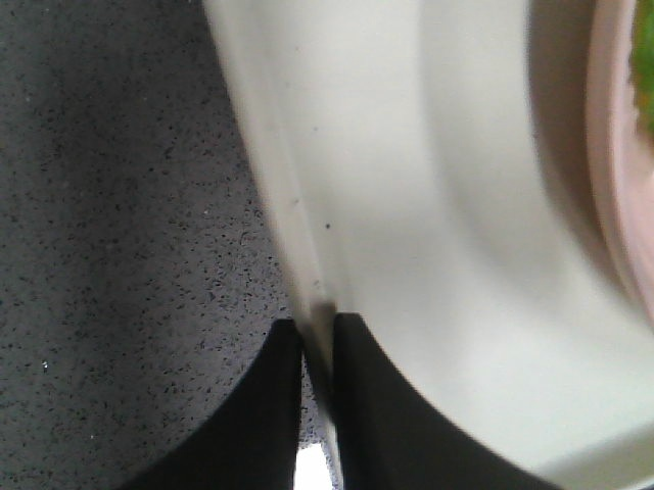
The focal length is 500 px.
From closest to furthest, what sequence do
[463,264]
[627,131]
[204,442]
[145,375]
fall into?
[204,442]
[627,131]
[463,264]
[145,375]

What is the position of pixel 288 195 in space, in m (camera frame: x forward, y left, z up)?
(0.148, 0.008, 0.008)

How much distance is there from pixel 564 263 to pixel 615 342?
0.098 feet

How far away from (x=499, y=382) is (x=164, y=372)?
181 mm

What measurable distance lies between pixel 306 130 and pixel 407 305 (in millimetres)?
62

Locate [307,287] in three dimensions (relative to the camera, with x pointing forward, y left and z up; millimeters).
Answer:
(155, 3, -20)

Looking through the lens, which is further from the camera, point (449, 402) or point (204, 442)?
point (449, 402)

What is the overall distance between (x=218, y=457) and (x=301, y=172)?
9.4 centimetres

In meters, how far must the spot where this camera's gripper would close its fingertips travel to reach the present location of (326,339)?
0.041

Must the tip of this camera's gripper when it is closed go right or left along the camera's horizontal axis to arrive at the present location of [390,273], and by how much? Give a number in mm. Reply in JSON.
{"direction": "right", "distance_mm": 22}

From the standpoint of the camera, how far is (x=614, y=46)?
0.113 meters

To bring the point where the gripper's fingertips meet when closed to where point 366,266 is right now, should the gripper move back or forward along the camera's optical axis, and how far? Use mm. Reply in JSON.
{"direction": "forward", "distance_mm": 32}

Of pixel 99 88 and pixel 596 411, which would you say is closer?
pixel 596 411

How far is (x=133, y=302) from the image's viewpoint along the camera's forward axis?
0.271 meters

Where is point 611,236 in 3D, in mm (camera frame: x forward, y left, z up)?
(140, -81, -4)

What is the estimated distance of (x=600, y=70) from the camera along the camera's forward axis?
118mm

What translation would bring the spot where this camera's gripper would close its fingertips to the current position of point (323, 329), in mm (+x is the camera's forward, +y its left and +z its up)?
(37, -2, -4)

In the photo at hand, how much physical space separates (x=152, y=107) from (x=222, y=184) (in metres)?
0.057

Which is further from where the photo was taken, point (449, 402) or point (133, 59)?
point (133, 59)

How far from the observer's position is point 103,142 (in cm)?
27.7

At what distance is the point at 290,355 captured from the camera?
9.4 centimetres

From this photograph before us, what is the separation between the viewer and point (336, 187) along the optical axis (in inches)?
5.76

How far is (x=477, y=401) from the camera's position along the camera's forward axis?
0.158 metres

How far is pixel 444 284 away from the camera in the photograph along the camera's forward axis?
154mm

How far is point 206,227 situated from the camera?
0.278 metres

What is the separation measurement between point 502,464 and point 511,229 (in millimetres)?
94

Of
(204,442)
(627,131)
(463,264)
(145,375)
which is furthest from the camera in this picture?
(145,375)
